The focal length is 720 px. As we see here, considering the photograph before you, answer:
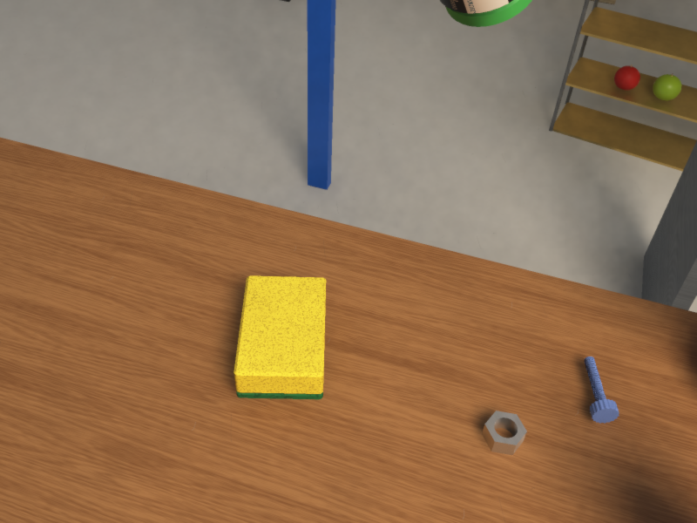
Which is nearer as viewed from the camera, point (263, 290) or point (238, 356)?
point (238, 356)

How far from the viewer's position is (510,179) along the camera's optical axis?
2.10 meters

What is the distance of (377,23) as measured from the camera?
2762 mm

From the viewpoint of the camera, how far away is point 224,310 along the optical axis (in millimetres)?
591

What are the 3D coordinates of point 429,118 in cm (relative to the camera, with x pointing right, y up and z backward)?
(26.2, 45.9, -231.1)

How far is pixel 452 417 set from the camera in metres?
0.53

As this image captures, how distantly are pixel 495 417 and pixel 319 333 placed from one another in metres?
0.14

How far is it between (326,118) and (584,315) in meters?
1.35

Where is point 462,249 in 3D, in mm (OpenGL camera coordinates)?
(298, 31, -1881)

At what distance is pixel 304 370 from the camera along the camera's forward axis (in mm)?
513

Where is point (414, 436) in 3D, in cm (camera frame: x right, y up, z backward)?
(4.7, -12.5, -51.3)

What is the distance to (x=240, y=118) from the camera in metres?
2.27

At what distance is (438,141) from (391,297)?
168.2 cm

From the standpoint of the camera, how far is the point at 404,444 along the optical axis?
0.51 m

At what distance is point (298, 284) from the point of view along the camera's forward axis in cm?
57.2

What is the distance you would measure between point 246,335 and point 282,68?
2101mm

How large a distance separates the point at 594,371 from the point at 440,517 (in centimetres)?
16.9

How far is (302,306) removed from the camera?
0.56 metres

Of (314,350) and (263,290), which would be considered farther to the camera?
(263,290)

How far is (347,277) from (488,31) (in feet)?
7.78
